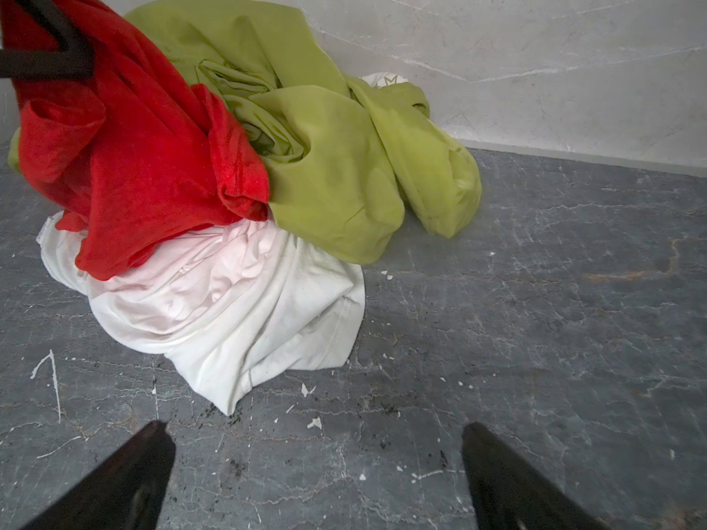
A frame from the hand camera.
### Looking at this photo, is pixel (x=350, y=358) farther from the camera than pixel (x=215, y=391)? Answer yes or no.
yes

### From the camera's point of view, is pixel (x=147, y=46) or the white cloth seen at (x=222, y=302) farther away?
That would be the white cloth seen at (x=222, y=302).

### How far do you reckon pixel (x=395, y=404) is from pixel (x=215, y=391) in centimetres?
13.8 cm

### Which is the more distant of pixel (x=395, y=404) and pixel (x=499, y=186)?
The farther one is pixel (x=499, y=186).

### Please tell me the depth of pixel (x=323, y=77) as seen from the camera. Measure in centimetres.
Somewhere near 27.1 cm.

